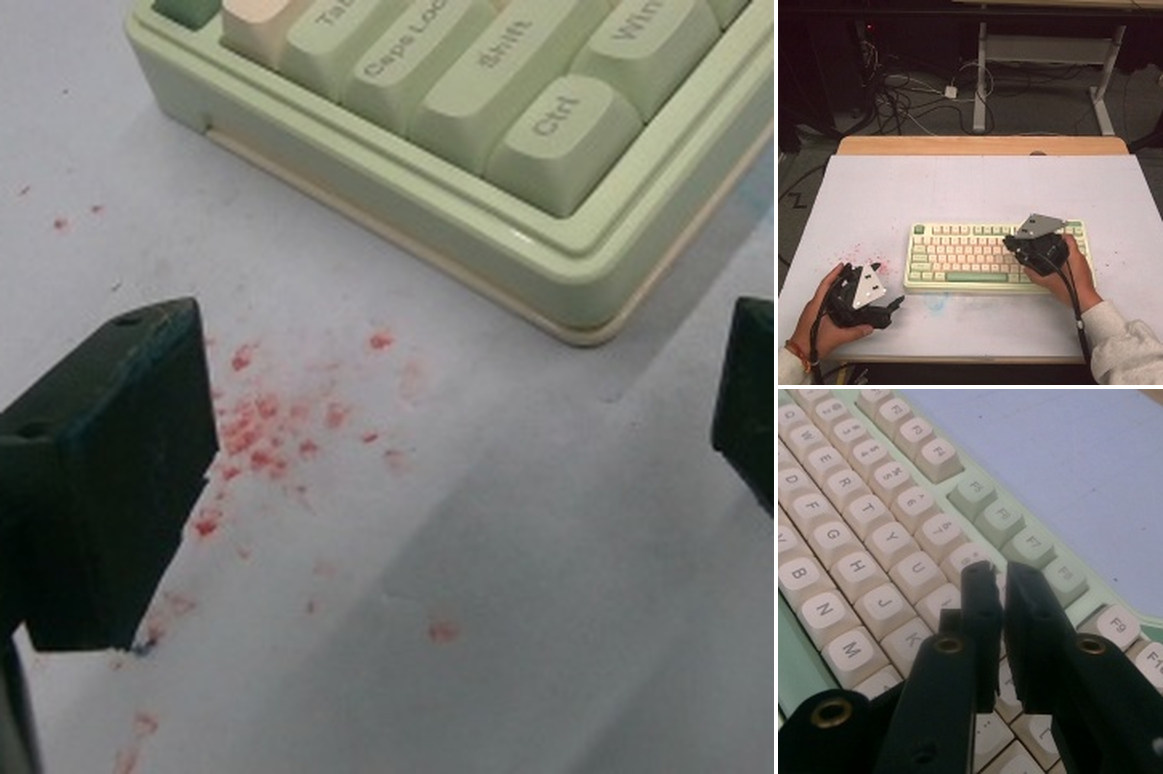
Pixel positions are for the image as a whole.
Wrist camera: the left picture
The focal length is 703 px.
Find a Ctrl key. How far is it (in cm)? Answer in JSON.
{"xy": [559, 137], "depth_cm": 11.4}
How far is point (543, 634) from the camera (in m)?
0.111
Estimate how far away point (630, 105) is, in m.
0.117
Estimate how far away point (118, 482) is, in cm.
7.8
